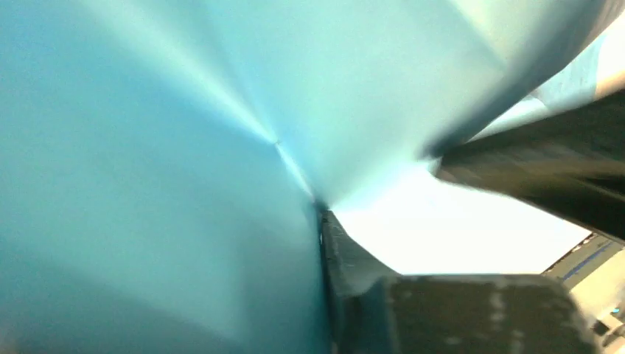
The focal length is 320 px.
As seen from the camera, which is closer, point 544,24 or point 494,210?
point 544,24

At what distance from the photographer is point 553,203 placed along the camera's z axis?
108 millimetres

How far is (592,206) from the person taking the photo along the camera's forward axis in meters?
0.106

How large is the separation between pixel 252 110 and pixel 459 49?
102 millimetres

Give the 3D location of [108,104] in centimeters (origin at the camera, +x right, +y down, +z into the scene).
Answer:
(-5.6, -2.0, 8.6)

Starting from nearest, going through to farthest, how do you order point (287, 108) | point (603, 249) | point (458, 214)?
point (287, 108)
point (458, 214)
point (603, 249)

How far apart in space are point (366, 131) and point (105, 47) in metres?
0.103

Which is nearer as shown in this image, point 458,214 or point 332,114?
point 332,114

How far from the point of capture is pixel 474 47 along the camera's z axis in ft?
0.497

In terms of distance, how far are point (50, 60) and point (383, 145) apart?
12.6 centimetres

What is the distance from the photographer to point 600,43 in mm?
181

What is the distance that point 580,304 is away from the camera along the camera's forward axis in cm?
54.8

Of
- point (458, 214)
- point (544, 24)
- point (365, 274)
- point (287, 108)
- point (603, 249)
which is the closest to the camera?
point (365, 274)

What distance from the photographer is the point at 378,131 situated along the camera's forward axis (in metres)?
0.150

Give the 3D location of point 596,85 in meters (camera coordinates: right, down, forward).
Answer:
(0.177, -0.058, 0.196)

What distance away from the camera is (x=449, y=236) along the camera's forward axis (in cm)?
25.1

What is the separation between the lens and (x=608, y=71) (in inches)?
7.64

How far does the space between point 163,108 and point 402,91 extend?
0.101m

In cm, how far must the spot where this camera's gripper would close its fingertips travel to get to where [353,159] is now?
3.4

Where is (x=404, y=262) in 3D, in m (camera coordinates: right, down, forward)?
(0.071, 0.066, 0.247)

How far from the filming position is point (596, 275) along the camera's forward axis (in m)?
0.475

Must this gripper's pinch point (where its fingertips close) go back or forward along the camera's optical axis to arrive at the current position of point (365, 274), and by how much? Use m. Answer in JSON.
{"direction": "back", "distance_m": 0.074}

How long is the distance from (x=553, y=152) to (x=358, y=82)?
7.5 cm

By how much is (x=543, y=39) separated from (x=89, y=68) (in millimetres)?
200

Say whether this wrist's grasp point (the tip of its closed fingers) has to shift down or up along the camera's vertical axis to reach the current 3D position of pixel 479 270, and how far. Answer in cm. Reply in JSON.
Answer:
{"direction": "down", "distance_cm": 6.8}

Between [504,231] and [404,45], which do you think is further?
[504,231]

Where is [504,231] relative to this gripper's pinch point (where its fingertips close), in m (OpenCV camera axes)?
(0.169, 0.029, 0.127)
